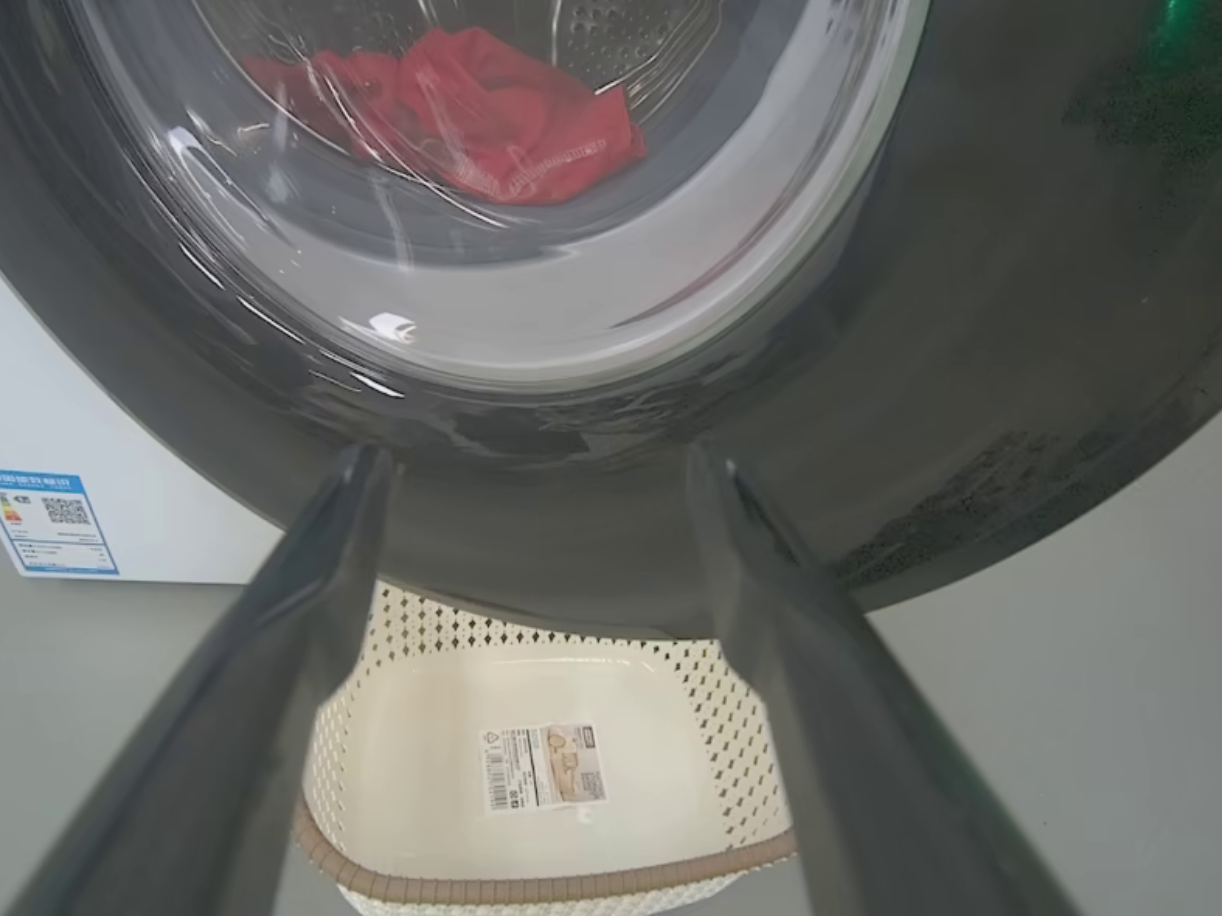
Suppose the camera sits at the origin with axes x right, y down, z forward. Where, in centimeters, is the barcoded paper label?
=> [0.2, 25.1, 52.5]
